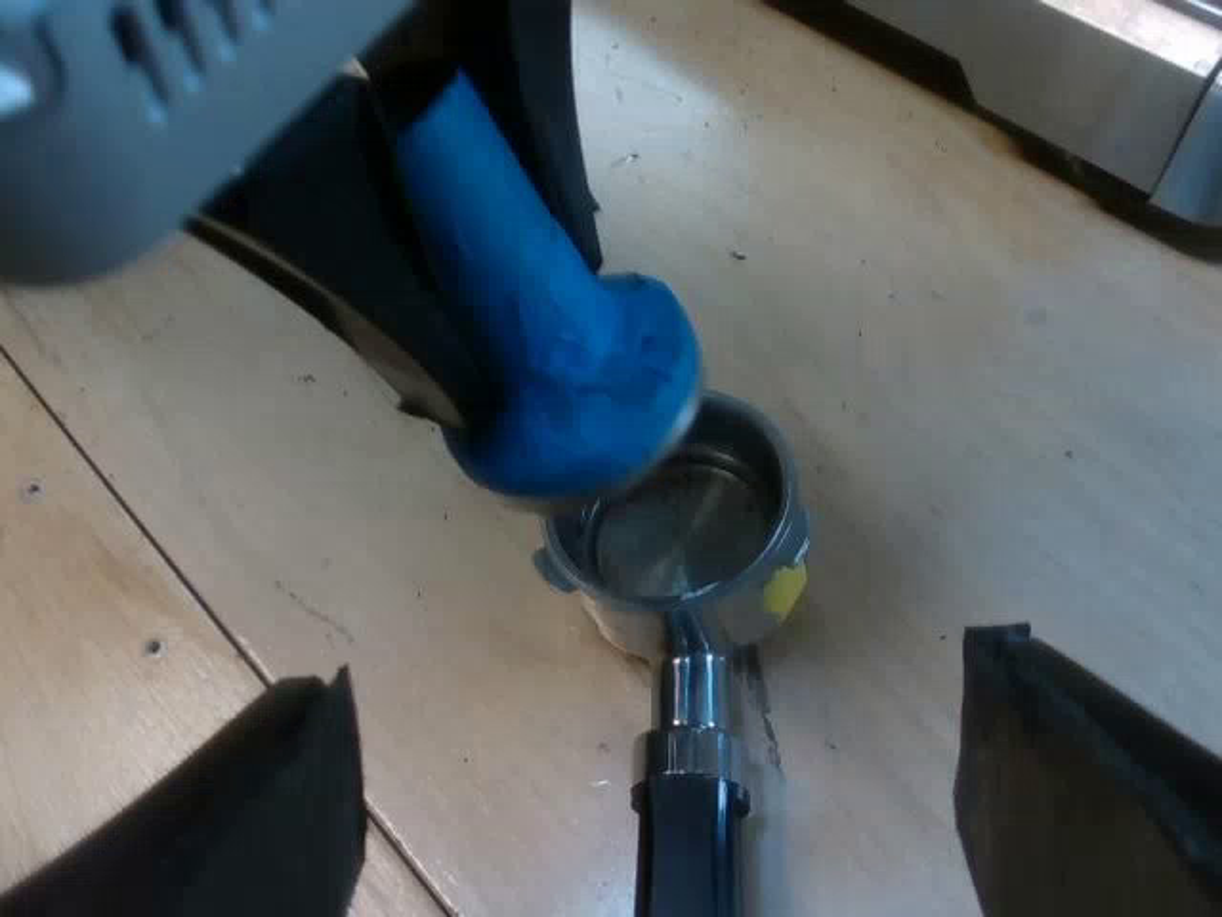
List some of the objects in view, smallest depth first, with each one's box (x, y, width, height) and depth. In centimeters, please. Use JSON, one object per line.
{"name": "silver metal machine", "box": [0, 0, 416, 283], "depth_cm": 7.5}
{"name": "metal portafilter", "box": [537, 392, 273, 525], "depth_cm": 28.3}
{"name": "silver metal machine", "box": [842, 0, 380, 225], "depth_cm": 29.1}

